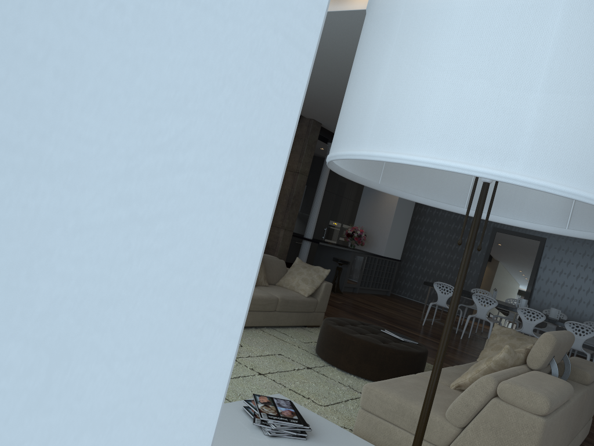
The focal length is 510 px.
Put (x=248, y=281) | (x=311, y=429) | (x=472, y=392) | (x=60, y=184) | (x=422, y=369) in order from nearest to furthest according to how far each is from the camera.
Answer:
(x=60, y=184) → (x=248, y=281) → (x=311, y=429) → (x=472, y=392) → (x=422, y=369)

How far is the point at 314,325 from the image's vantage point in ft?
20.4

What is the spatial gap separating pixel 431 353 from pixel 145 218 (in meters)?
6.91

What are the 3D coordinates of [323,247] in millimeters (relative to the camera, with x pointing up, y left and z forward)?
(-534, -598, 11410)

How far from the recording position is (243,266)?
10.8 inches

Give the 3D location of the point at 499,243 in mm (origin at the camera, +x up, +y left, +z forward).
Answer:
(-476, -4824, 12239)

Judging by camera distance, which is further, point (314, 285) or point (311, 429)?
point (314, 285)

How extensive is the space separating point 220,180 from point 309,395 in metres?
3.70

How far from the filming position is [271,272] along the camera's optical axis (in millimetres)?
6248

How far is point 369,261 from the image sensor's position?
11672mm

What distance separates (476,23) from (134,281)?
776mm

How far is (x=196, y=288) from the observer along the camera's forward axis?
250mm

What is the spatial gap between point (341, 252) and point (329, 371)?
6697 millimetres

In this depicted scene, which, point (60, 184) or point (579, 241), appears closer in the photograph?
point (60, 184)

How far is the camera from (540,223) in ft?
4.46

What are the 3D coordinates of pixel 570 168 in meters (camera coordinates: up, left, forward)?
(0.08, -0.41, 0.77)

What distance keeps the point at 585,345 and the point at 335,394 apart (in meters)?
9.21

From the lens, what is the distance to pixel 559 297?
11.4 metres

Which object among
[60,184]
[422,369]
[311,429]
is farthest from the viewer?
[422,369]

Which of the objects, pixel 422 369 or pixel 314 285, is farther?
pixel 314 285

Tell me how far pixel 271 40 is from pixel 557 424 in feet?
10.5

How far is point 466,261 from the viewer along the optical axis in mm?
1109

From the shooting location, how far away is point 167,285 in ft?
0.77
